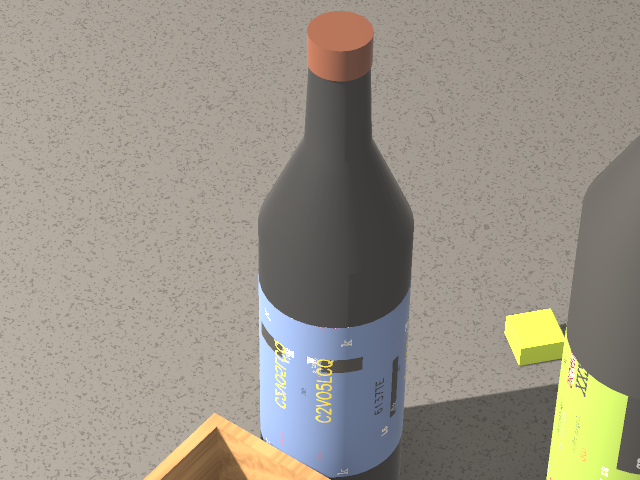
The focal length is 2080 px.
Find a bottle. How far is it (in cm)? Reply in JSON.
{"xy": [336, 275], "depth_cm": 98.3}
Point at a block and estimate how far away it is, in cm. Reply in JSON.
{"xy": [534, 336], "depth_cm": 119.3}
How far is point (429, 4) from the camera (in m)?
1.454
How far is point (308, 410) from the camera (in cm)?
105.0
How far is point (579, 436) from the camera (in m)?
1.010
